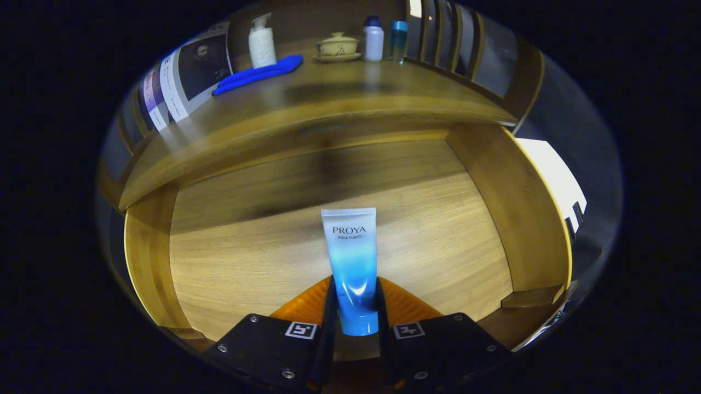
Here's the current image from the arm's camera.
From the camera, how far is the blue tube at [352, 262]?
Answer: 4.7 in.
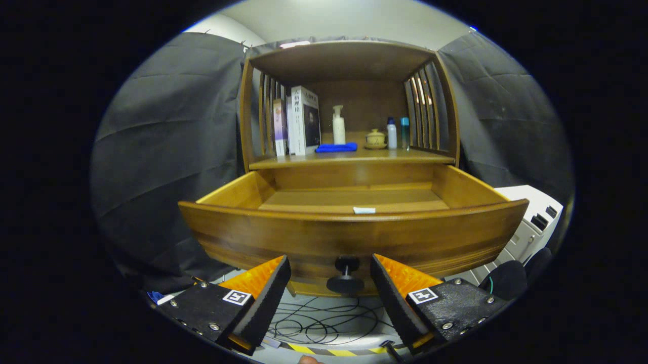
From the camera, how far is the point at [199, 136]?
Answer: 26.3 in.
